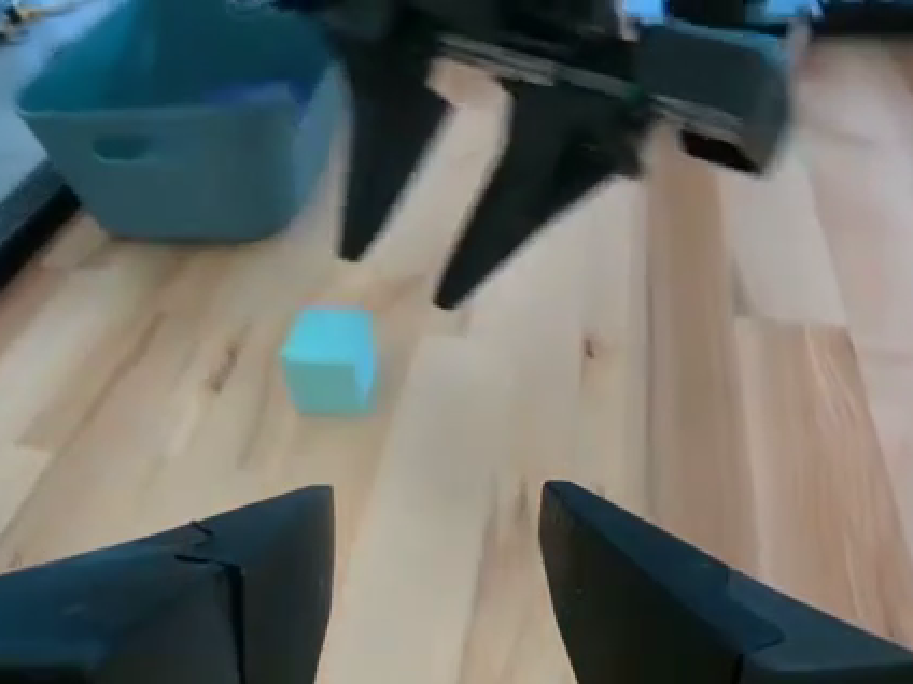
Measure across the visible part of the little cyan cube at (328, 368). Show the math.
Physical size ≈ 4.2 cm
Endpoints: (328, 308), (328, 414)
Size in the image = 414 - 308 = 106 px
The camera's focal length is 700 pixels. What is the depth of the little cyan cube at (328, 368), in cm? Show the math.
Distance from the camera = focal length × physical size / size in the image = 700 × 4.2 / 106 = 27.7 cm
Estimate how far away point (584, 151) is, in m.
0.219
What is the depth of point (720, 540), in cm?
22.8
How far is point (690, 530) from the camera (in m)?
0.232
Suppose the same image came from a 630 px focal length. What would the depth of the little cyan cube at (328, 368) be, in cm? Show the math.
Distance from the camera = focal length × physical size / size in the image = 630 × 4.2 / 106 = 25.0 cm
